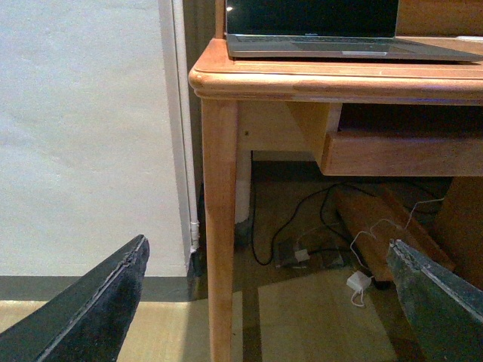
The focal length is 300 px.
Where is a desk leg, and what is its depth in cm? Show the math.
Location: (222, 226)
Edge pixels: (206, 230), (234, 230)
Apparent size = 234 - 206 = 28 px
Actual size ≈ 3.7 cm
Distance = focal length * actual size / apparent size = 300 * 3.7 / 28 = 39.6 cm
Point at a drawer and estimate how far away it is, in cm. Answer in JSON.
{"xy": [399, 151], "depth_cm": 32.0}
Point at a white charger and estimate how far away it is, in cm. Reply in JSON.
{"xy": [357, 283], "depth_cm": 98.1}
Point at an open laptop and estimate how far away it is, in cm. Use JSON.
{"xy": [331, 30], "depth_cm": 52.7}
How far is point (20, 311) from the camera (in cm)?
88.7
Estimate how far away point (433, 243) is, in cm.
101.6
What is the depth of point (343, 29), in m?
0.53
